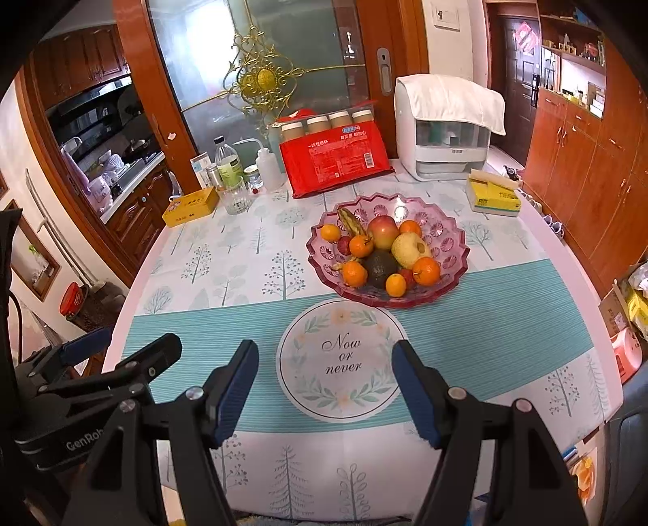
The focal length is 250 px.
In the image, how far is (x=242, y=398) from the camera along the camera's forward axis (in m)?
0.09

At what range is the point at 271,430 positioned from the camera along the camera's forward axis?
0.975ft

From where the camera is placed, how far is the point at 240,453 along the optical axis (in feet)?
0.91

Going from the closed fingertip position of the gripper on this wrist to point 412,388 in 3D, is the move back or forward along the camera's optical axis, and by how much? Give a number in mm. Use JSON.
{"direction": "back", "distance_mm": 37}

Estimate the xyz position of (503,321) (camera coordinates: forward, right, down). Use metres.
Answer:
(0.336, 0.303, 0.073)

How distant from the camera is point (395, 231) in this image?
1.389 ft

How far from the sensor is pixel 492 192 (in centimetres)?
47.0

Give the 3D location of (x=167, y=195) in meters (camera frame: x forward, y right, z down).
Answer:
(1.599, -1.250, -0.661)

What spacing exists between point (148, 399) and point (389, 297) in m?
0.34

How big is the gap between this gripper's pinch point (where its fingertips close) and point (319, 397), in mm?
233

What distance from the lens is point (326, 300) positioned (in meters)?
0.43

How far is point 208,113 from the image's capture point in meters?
0.61

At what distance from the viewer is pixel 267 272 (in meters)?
0.49

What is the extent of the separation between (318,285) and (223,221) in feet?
1.23

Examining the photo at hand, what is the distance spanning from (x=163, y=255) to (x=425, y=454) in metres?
0.76

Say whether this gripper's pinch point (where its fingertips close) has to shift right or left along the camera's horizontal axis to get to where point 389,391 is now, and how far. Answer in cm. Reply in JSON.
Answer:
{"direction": "right", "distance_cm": 8.9}

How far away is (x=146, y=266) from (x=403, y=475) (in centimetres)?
77.6

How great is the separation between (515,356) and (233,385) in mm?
407

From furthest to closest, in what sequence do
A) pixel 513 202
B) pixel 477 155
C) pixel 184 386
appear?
pixel 477 155 → pixel 513 202 → pixel 184 386

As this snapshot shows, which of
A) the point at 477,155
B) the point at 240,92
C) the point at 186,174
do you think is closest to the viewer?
the point at 477,155

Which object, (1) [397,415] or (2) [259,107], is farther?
(2) [259,107]

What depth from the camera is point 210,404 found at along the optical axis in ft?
0.24

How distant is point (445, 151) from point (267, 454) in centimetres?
73.3

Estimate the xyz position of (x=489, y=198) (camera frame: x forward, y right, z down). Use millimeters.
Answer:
(469, 389, -190)

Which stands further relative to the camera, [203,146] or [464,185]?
[203,146]

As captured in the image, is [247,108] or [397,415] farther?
[247,108]

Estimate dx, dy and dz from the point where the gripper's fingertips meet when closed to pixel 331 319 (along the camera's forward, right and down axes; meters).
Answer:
(0.271, 0.010, 0.030)
